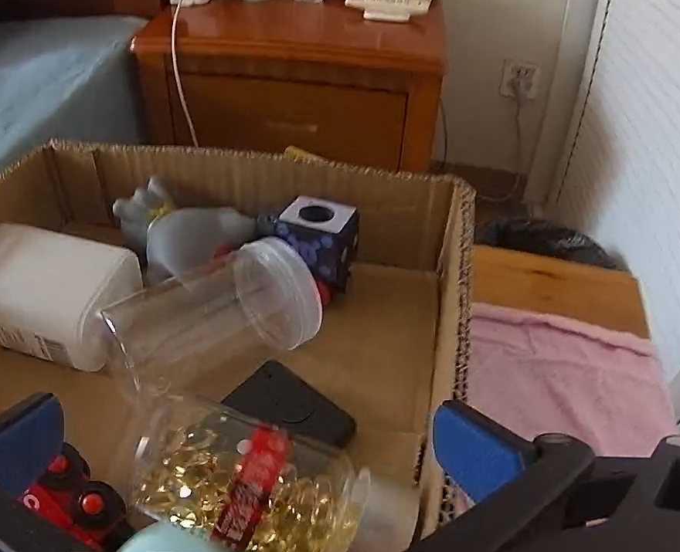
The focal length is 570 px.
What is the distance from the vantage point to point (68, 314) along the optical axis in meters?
0.239

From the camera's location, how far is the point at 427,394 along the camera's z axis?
264 mm

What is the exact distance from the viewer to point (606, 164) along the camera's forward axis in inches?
38.42

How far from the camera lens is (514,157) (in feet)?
4.261

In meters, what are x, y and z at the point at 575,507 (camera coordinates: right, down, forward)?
(0.039, 0.037, 0.082)

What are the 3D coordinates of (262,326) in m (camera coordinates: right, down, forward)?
(-0.034, 0.022, 0.252)

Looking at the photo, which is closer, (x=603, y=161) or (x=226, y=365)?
(x=226, y=365)

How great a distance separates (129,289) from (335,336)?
10.6cm

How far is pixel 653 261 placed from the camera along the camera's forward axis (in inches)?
29.59

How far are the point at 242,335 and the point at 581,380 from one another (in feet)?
0.600

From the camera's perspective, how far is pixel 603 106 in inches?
39.25

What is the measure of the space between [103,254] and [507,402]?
8.49 inches

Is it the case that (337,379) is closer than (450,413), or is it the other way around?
(450,413)

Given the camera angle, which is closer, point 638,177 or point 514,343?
point 514,343

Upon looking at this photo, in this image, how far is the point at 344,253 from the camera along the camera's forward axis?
0.283m

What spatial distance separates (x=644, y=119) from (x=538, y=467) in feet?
2.963

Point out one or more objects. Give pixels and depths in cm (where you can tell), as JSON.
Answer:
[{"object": "clear jar", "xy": [216, 310]}, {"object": "dark cube", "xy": [321, 237], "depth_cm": 27.5}, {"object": "wooden nightstand", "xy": [301, 63], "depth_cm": 79.8}, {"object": "box", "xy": [452, 279]}, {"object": "red label", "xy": [251, 484], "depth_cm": 16.8}, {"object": "red toy", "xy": [69, 492], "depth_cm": 18.3}]

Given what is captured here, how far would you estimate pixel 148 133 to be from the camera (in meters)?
0.949
